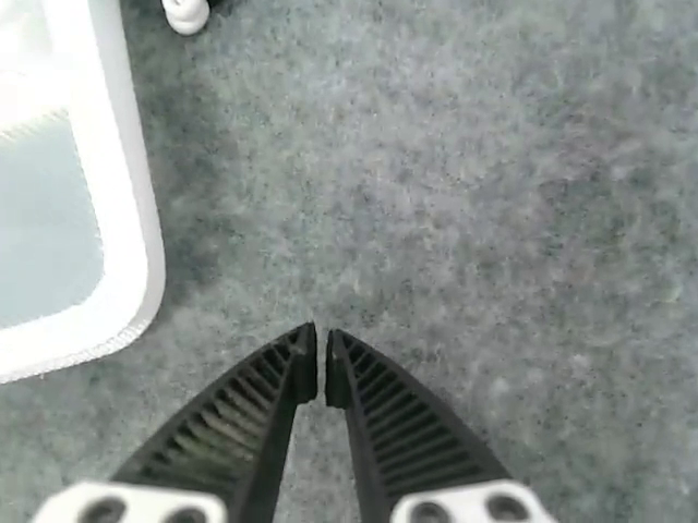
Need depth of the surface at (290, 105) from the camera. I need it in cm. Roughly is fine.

around 16 centimeters

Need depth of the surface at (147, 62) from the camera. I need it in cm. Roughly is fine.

around 16 centimeters

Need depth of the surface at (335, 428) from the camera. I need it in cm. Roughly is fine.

around 14 centimeters

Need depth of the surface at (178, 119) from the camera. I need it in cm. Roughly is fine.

around 16 centimeters

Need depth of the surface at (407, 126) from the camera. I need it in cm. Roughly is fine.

around 15 centimeters

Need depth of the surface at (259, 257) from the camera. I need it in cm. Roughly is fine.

around 15 centimeters

